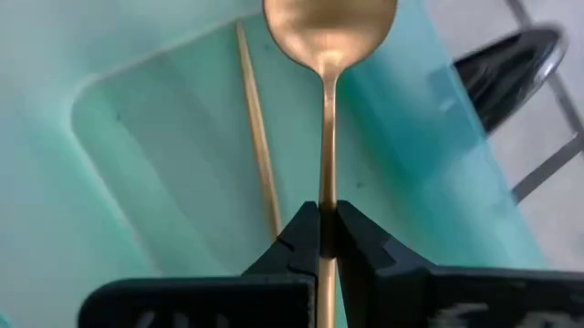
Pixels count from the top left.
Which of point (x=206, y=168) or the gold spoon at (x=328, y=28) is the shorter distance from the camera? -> gold spoon at (x=328, y=28)
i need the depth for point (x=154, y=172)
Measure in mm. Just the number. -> 128
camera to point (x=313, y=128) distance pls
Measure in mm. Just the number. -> 143
